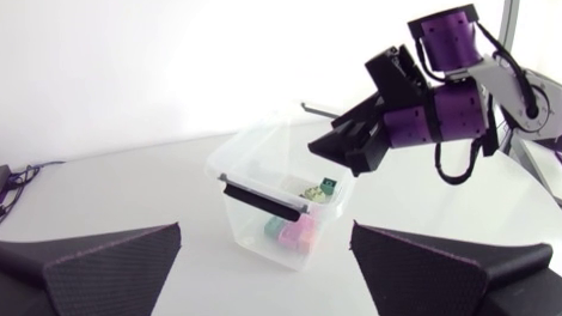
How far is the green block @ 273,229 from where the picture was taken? 45.2 cm from the camera.
